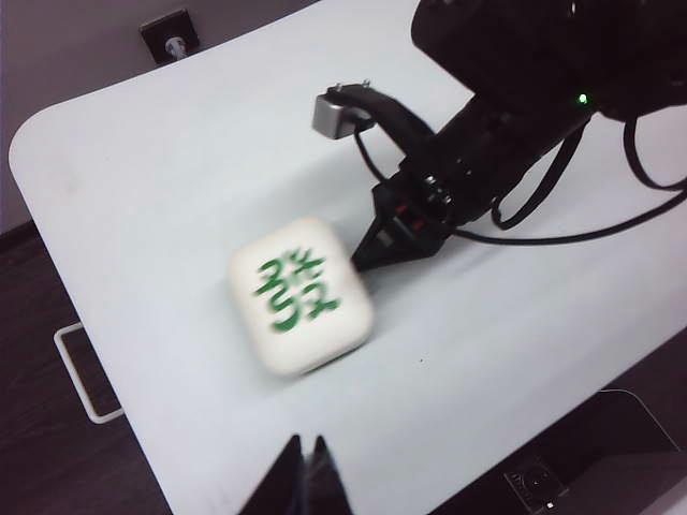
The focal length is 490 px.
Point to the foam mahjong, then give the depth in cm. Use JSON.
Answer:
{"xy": [302, 293], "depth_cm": 33.6}

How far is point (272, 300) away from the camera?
0.334m

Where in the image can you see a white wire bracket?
[81, 370]

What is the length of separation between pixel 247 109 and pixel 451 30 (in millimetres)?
255

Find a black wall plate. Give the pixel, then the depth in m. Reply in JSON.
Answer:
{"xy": [170, 35], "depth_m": 0.842}

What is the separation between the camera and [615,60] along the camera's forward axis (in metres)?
0.222

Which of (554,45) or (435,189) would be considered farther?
(435,189)

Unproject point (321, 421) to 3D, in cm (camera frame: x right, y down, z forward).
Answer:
(-2.3, 12.2, 36.6)

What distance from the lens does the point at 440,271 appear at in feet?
1.323

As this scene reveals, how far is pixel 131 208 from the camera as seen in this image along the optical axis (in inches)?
16.45

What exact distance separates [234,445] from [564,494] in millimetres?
684

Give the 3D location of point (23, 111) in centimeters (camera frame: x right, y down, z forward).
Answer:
(-55.3, -24.8, 81.9)

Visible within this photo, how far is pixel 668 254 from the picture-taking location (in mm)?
409

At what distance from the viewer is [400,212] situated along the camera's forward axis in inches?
12.29

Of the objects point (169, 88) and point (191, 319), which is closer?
point (191, 319)

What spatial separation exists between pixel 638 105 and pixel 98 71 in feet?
2.829

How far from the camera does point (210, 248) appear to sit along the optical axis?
16.07 inches

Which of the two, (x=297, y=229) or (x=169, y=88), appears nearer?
(x=297, y=229)

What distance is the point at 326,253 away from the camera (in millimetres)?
348

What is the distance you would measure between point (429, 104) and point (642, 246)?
0.725ft
